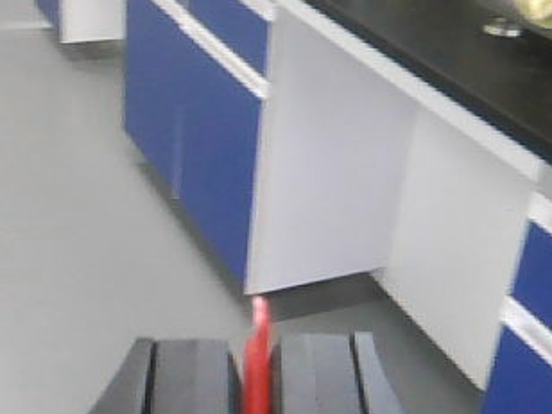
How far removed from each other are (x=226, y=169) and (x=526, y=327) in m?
0.838

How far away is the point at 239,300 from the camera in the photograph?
72.29 inches

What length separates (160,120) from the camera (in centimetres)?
202.3

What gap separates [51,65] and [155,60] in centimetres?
92.4

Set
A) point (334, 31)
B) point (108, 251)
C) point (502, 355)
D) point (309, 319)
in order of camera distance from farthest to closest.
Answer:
point (108, 251) > point (309, 319) > point (334, 31) > point (502, 355)

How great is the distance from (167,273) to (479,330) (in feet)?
2.161

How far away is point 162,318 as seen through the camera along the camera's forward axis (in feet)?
5.788

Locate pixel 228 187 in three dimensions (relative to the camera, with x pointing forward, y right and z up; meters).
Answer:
(1.734, -0.093, 0.039)

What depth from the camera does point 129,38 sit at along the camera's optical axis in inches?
83.87

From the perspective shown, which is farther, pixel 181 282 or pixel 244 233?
pixel 181 282

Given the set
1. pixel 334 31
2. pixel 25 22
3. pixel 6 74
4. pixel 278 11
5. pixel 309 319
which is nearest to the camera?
pixel 334 31

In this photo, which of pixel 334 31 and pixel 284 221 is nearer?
pixel 334 31

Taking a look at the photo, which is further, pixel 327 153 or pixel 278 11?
pixel 327 153

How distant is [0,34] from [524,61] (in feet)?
7.572

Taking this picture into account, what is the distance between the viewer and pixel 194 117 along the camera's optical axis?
183.2 centimetres

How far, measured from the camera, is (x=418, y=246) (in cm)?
176.5

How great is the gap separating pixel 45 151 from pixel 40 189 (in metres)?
0.197

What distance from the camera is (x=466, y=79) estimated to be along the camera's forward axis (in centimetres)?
103.2

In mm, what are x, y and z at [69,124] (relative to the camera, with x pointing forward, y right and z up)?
(2449, -579, 231)

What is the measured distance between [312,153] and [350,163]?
0.095 metres

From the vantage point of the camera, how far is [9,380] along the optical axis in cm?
156.7

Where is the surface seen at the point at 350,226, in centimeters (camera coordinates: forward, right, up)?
(175.3, 14.7, -3.9)

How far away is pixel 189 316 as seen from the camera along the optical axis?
177.9 centimetres
